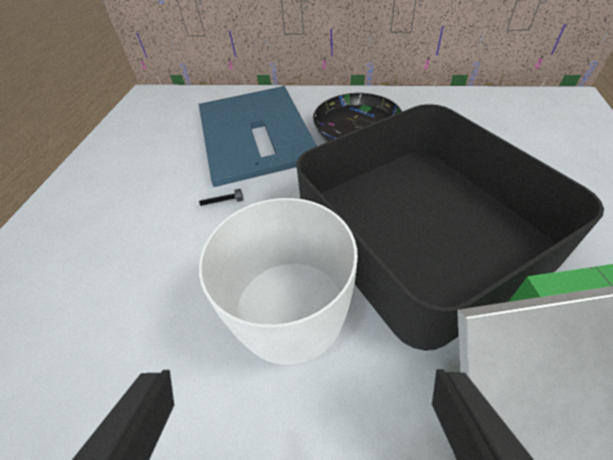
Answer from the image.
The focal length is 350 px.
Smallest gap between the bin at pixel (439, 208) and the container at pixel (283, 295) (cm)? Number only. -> 0.9
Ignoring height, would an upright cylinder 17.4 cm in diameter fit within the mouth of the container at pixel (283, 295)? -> no
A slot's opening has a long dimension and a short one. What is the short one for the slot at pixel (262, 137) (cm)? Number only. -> 2.1
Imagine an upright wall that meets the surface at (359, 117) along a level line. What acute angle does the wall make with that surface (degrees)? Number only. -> 90
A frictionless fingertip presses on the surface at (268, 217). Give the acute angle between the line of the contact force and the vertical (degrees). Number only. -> 88
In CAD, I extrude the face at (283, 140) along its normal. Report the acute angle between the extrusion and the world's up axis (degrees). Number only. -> 0
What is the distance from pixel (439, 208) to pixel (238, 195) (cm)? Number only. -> 22.4
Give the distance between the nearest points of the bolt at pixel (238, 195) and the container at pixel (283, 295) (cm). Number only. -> 10.3
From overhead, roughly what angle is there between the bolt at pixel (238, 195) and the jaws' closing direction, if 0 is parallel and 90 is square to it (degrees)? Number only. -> 13
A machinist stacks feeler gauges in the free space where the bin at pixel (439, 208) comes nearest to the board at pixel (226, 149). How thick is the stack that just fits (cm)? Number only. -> 5.1
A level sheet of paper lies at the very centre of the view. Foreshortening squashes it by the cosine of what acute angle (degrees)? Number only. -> 41
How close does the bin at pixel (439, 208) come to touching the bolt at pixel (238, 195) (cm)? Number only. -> 7.0
